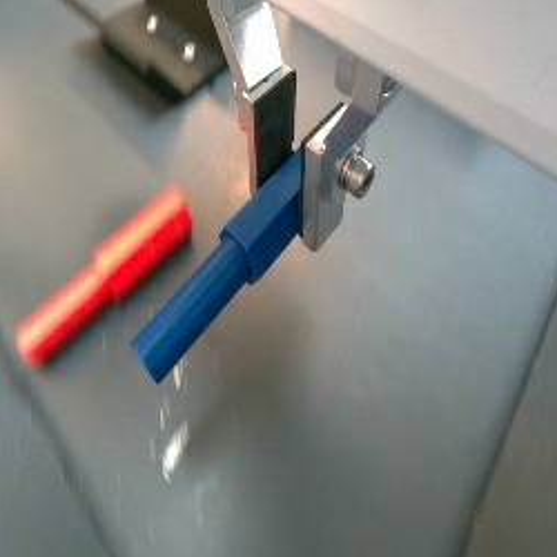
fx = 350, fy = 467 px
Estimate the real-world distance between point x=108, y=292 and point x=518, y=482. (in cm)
20.9
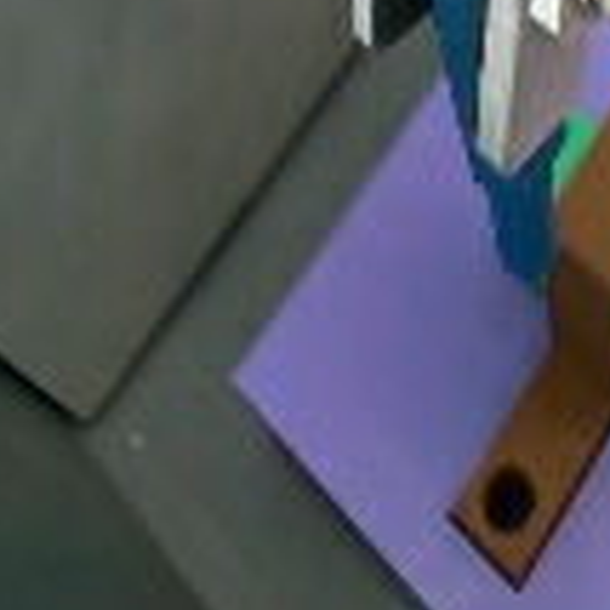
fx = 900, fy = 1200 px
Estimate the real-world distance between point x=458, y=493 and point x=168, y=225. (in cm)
19.3
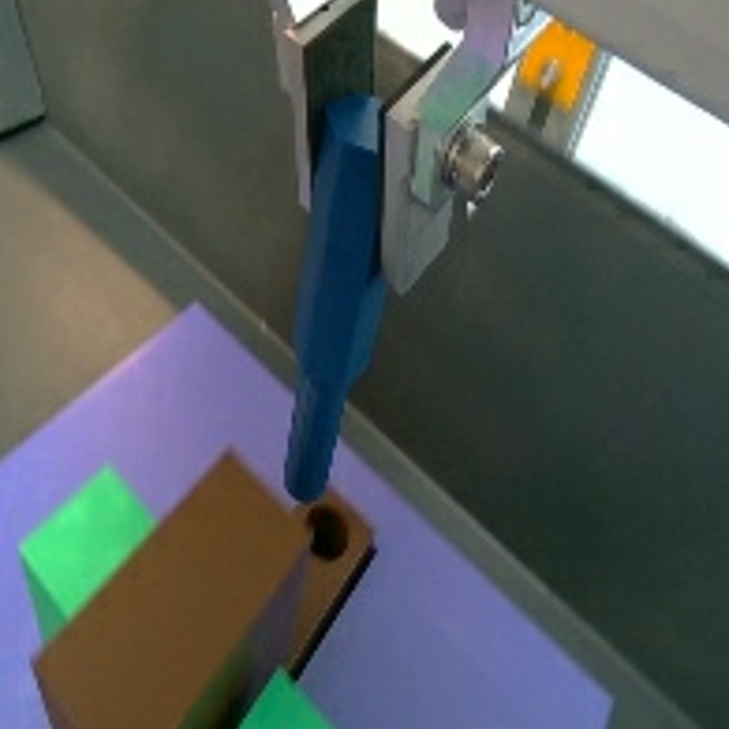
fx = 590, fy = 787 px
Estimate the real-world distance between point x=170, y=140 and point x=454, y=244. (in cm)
20.2
